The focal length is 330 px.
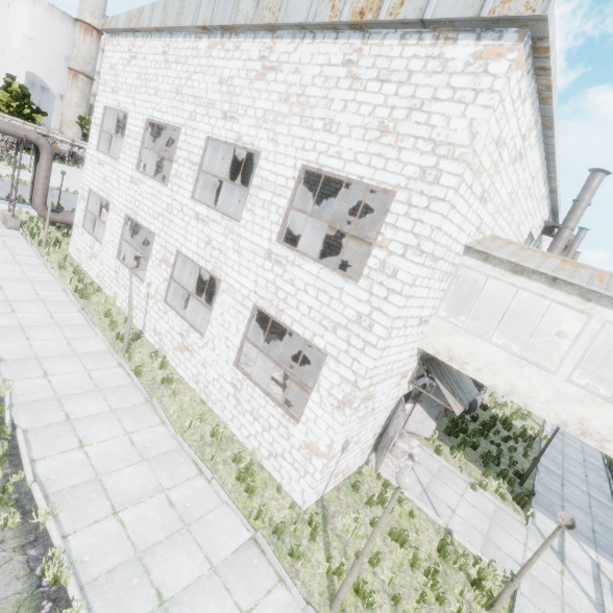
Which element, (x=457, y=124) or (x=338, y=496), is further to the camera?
(x=338, y=496)

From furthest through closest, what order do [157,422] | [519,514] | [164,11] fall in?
[164,11], [519,514], [157,422]

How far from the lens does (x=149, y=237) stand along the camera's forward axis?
21.4m

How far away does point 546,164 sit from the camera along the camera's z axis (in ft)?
35.5

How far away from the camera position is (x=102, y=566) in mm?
5965

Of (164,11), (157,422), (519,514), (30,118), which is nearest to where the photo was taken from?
(157,422)

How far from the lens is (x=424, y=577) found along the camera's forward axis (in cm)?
772

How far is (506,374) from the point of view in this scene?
26.2 ft

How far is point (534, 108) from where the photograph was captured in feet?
24.8

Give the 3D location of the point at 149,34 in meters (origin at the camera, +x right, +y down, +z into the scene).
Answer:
(-6.28, -10.89, 13.41)

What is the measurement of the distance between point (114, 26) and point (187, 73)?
21.6ft

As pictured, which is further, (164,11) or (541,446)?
(541,446)

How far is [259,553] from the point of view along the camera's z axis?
7123mm

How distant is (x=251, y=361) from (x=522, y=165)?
11.3m

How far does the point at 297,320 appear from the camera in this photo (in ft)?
28.3

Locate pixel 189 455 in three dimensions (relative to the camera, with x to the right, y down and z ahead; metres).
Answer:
(-3.05, 3.88, 8.80)

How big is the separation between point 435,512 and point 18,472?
1064 cm

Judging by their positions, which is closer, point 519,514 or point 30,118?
point 519,514

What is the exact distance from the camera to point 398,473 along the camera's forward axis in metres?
5.70

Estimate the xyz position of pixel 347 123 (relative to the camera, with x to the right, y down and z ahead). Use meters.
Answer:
(0.97, -4.27, 7.73)

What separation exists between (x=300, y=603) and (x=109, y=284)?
1439cm

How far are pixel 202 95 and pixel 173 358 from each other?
9112 millimetres

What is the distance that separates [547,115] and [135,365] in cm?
1393
